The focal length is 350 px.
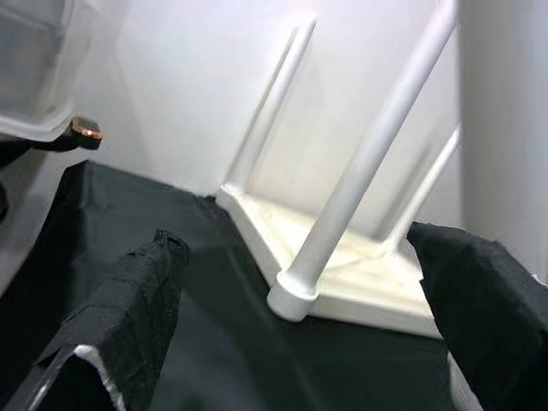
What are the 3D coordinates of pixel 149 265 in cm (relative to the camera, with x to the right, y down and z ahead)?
(-2.8, 1.3, 7.6)

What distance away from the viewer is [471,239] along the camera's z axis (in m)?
0.081

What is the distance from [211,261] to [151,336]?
372mm

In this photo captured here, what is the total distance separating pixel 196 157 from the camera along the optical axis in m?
0.657

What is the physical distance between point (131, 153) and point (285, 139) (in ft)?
0.973

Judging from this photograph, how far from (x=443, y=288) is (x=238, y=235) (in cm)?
50.4

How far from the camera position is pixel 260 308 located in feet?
1.274

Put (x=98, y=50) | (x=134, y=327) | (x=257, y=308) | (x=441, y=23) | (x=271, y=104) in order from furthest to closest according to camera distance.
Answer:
(x=271, y=104), (x=98, y=50), (x=257, y=308), (x=441, y=23), (x=134, y=327)

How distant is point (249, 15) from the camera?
23.58 inches

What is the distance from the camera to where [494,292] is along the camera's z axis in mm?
69

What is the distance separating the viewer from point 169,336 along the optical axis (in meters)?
0.085

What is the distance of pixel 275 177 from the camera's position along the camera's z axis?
742 millimetres

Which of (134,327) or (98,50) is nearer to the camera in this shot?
(134,327)

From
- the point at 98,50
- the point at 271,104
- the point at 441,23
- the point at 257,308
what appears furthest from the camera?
the point at 271,104

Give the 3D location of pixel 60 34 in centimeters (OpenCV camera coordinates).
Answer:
(-18.4, -14.6, 29.6)

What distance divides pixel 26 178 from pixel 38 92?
1.033 feet

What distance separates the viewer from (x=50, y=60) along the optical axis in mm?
306

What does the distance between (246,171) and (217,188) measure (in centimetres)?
7.0

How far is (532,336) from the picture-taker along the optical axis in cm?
6.1

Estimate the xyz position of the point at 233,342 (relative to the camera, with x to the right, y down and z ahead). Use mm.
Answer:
(-38, 122, 309)

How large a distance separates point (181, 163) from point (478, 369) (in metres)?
0.628

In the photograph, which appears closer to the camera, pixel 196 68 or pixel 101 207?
pixel 101 207

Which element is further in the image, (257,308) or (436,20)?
(257,308)
